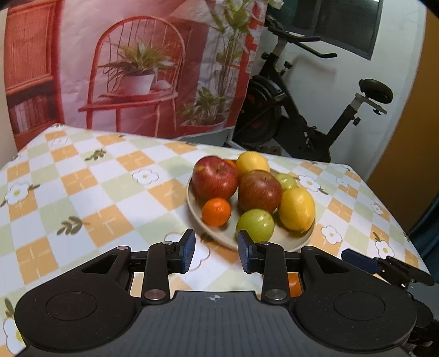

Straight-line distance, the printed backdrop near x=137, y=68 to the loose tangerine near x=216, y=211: 71.1 centimetres.
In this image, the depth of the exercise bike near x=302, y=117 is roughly 94.5 centimetres.
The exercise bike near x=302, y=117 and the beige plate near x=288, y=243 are 87.8 centimetres apart.
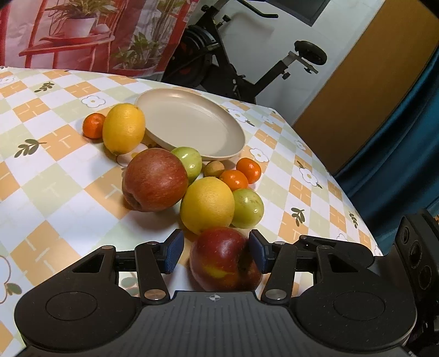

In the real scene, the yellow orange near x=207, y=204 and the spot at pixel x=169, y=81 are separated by 140.2 centimetres, point to point.
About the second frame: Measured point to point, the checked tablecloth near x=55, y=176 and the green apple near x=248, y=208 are 22.2 centimetres apart.
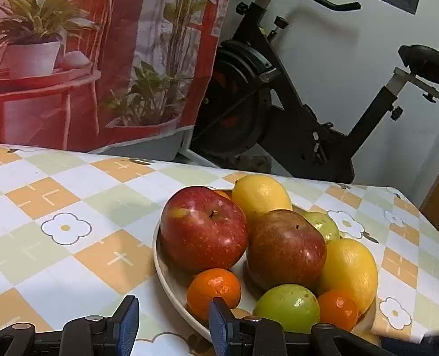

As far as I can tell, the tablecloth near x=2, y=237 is 22.4 centimetres from the camera.
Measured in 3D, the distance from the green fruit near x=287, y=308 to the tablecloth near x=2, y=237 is 22.5 centimetres.
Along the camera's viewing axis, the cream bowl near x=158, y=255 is 23.6 centimetres out.
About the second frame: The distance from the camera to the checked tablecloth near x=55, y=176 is 17.7 centimetres.
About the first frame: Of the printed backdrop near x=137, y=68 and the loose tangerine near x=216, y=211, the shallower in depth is the loose tangerine.
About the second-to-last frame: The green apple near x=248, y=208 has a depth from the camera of 22.4 centimetres.
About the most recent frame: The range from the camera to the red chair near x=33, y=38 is 62.0 centimetres.
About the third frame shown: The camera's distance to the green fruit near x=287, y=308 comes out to 19.2 centimetres.
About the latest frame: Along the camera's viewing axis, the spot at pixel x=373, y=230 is 40.7 centimetres out.
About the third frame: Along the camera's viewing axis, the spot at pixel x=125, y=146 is 107.0 centimetres out.
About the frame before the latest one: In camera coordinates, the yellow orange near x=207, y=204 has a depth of 18.8 centimetres.
